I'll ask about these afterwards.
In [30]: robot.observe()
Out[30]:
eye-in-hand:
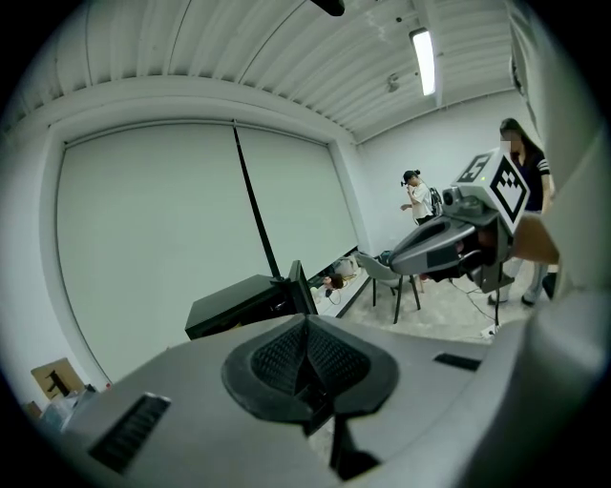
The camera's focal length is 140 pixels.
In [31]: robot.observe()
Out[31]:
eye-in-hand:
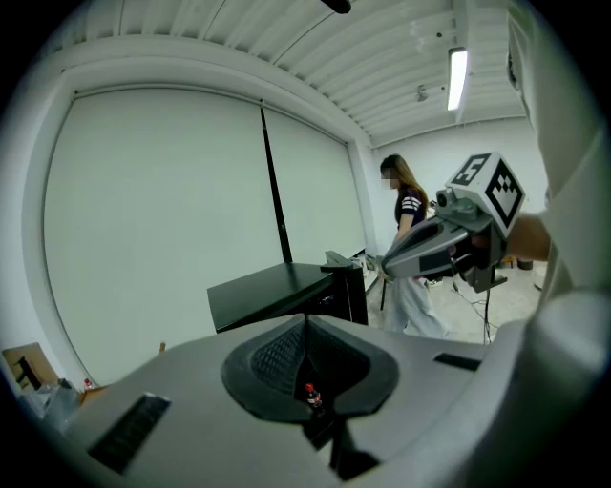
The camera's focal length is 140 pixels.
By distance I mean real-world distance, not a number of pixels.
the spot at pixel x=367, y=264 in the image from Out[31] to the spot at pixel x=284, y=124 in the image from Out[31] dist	220 centimeters
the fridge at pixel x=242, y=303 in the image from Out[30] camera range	44 centimeters
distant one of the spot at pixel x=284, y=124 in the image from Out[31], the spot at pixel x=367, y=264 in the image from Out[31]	The spot at pixel x=367, y=264 in the image from Out[31]
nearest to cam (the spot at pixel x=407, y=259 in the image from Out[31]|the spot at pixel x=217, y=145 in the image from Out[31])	The spot at pixel x=407, y=259 in the image from Out[31]
